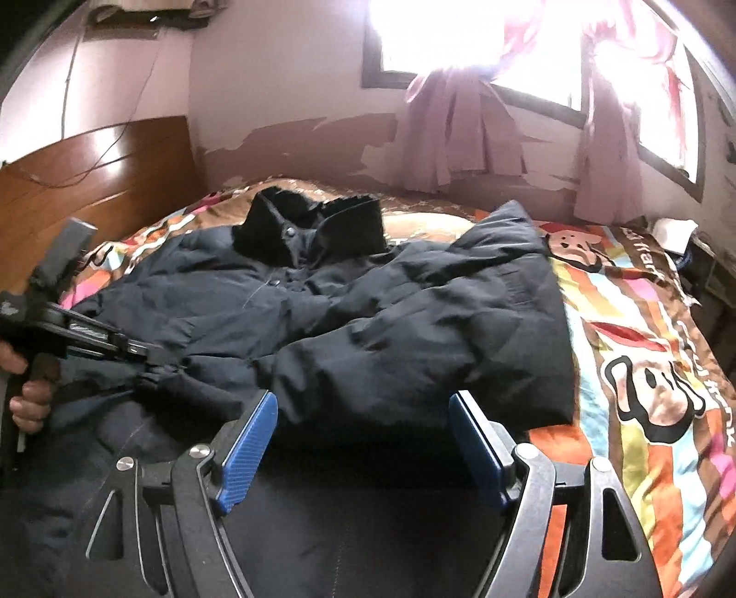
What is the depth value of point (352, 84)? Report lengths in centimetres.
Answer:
around 80.0cm
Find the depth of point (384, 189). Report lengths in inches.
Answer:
around 38.5in
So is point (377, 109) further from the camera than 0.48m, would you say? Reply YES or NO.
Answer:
YES
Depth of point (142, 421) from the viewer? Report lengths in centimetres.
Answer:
around 16.9cm
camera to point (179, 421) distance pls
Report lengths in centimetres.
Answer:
around 17.8cm
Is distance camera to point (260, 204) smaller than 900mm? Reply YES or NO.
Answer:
YES
